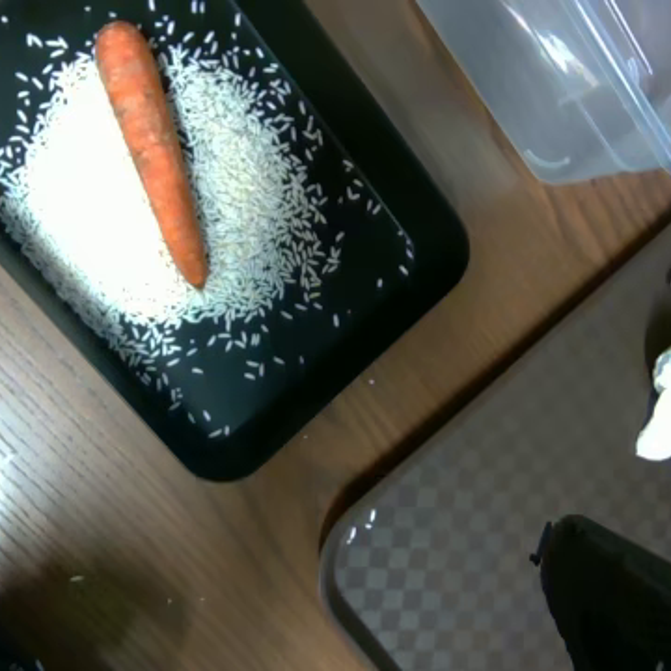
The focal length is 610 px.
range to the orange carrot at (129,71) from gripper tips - 24.9 centimetres
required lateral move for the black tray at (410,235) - right
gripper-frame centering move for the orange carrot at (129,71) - left 6.1 centimetres, then up 6.0 centimetres
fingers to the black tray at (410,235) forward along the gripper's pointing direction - 26.2 centimetres
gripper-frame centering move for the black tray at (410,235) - right 8.5 centimetres, then down 2.7 centimetres
